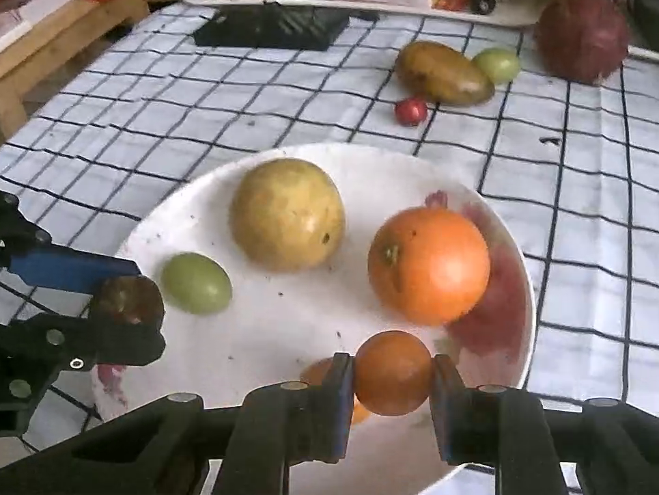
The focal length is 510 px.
In a horizontally flipped copy of this photo, is the large orange @ 429,264 to the right or left of the big dark red fruit @ 582,34?
right
If both were identical tools, which would look larger to this wrist camera, the large orange @ 429,264 or the brown oval fruit @ 442,73?
the large orange
In which direction, rightward or leftward from the camera, would a sideways sweep of the brown oval fruit @ 442,73 bring it into contact with the big dark red fruit @ 582,34?
rightward
Suppose the image is mirrored top-to-bottom; is the brown oval fruit @ 442,73 then positioned lower in it than the large orange @ 429,264?
yes
If the true camera distance of the large orange @ 429,264 were mistakenly recorded as the distance of the tiny red fruit @ 410,111, would the recorded value for the tiny red fruit @ 410,111 be too high or too low?
too low
If a laser pointer's dot moved from the small green fruit @ 497,65 to the little orange fruit @ 393,372 on a screen displaying this picture, would it travel left or right?
left
